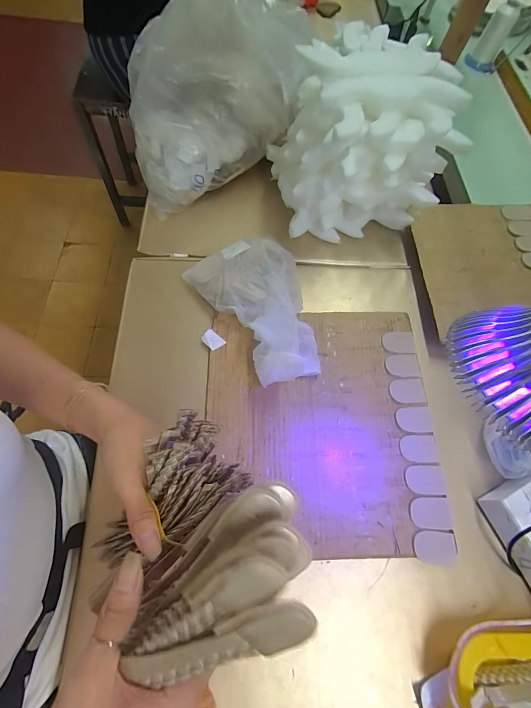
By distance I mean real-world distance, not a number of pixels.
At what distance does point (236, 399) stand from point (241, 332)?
0.307 ft

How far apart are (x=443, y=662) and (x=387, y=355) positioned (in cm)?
33.1

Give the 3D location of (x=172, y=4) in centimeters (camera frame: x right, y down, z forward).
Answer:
(-11.3, -42.6, 39.2)

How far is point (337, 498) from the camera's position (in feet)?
1.211

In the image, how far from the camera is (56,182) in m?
1.323

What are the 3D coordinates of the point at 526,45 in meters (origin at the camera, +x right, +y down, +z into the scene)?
(0.583, -0.690, 0.719)

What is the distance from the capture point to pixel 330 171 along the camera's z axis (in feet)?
1.477

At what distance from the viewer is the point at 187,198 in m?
0.520

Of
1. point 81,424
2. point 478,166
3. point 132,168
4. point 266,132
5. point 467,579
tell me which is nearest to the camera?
point 81,424

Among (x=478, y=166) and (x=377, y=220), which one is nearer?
(x=377, y=220)

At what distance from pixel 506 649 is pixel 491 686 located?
0.043m

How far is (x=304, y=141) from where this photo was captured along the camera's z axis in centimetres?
45.3

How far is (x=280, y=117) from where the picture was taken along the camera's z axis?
0.512 meters

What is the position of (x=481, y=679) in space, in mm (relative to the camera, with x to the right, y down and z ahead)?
(207, 313, 308)

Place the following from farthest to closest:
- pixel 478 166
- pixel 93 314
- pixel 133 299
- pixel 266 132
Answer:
pixel 93 314, pixel 478 166, pixel 266 132, pixel 133 299

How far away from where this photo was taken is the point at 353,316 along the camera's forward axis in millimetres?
468

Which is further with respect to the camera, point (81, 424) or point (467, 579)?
point (467, 579)

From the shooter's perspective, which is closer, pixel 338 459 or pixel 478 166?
pixel 338 459

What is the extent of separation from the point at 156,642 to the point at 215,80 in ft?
2.008

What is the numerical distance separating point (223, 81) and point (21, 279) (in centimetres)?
115.2

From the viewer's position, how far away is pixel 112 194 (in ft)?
3.977

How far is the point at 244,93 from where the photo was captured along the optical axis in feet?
1.525

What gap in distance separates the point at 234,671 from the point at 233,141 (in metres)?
0.664
